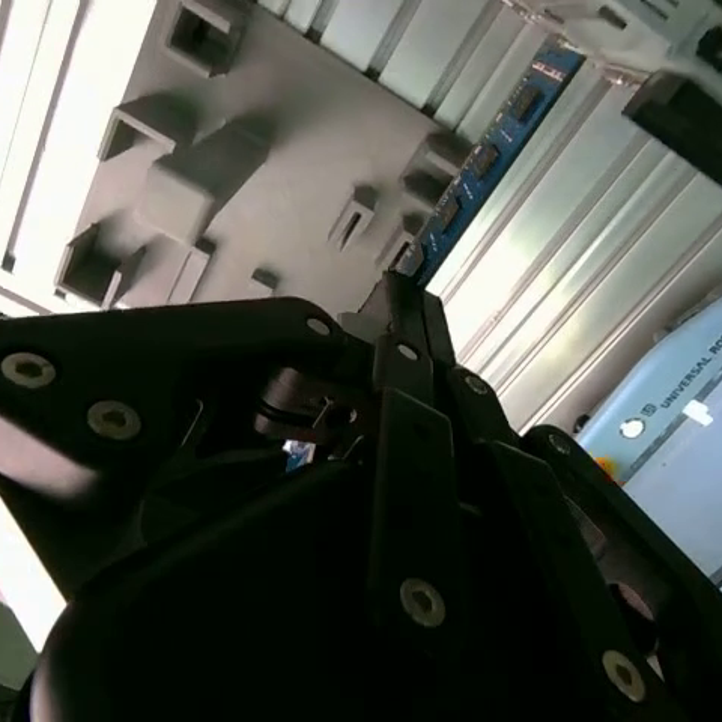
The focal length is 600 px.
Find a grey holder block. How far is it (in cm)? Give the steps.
Location: (161, 119)
Edge pixels: (105, 130), (195, 119)
Size in pixels = √((195 − 105)² + (130 − 119)²) = 91 px
True size ≈ 5.5 cm
Depth = focal length × true size / size in pixels = 600 × 5.5 / 91 = 36.3 cm
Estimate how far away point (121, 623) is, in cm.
5.7
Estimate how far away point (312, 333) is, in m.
0.113
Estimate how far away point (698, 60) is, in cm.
18.7
